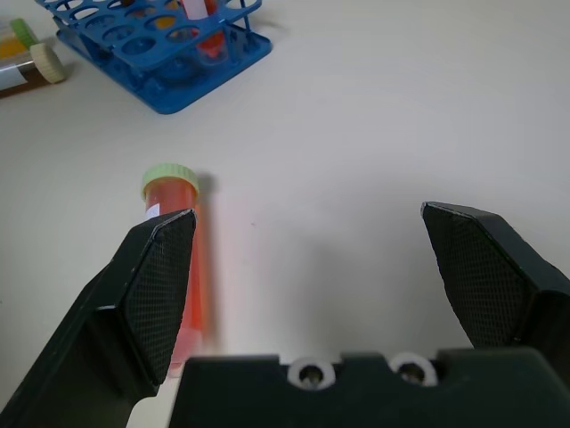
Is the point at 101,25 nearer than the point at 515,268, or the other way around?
the point at 515,268

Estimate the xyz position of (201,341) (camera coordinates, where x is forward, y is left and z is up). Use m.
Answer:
(0.169, 0.039, -0.062)

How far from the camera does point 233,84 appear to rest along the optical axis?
30.2cm

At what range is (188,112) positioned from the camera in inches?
11.26

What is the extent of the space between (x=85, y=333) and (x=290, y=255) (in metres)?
0.140

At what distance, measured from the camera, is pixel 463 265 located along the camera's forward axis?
0.081m

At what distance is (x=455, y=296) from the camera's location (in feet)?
0.280

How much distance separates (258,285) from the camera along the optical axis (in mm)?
185

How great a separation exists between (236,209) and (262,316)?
7.1 cm

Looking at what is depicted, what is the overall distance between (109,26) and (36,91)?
0.104 m

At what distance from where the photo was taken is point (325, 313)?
170 millimetres

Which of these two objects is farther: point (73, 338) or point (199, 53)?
point (199, 53)

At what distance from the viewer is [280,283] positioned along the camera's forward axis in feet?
0.603

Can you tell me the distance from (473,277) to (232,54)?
0.284 meters

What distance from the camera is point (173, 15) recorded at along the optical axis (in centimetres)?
30.1

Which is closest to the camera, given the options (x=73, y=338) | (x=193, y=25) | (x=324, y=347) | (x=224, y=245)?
(x=73, y=338)

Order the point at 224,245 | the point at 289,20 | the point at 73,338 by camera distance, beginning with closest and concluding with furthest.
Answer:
1. the point at 73,338
2. the point at 224,245
3. the point at 289,20

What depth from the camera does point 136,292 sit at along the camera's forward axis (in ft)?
0.212

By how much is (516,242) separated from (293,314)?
0.119 m

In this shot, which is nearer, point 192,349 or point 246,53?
point 192,349

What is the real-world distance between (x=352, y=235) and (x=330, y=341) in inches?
2.30

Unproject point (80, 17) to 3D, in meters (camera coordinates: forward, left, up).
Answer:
(0.369, 0.214, 0.209)

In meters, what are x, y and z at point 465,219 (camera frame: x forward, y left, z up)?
(0.080, -0.042, -0.001)
